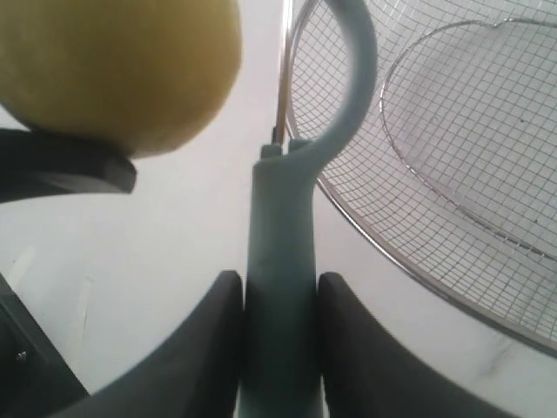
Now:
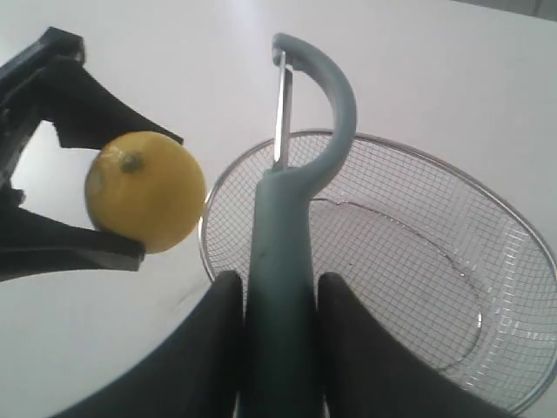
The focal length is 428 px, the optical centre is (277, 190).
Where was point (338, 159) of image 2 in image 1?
moved
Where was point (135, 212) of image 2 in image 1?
[46, 65]
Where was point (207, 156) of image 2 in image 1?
out of view
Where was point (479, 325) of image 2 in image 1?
out of view
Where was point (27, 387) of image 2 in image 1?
[128, 290]
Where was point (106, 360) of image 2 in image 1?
[201, 261]
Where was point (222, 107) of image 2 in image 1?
out of view
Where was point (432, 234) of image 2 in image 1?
out of view
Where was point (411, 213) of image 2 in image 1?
out of view
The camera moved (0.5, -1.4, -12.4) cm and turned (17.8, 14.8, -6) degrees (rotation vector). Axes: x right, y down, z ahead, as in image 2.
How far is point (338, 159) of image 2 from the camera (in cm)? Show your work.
Same point in image 1: it moved, so can't triangulate
Estimated depth ≈ 14.2 cm
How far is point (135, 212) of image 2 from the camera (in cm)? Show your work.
Same point in image 1: (46, 65)
Lens distortion: small
Without the rotation = (46, 65) rotated by (-17.8, -14.8, 6) degrees = (-94, 159)
Parallax in x = -94 − 135 = -229 px
Pixels from centre = -94 − 277 = -371 px
Depth = (focal length × move right − pixels from centre × move ahead) ÷ parallax = (428 × 0.5 − (-371) × (-12.4)) ÷ (-229) = (214 − 4600.4) ÷ (-229) = -4386.4 ÷ (-229) = 19.2 cm
